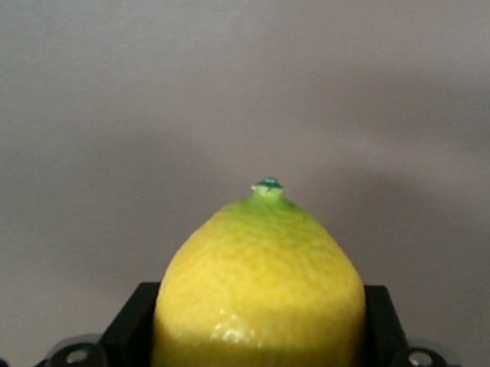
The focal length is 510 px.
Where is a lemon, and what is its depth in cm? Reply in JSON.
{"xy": [259, 315], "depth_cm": 11.8}
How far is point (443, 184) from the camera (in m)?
0.244
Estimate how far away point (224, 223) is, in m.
0.139
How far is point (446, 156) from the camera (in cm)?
24.1
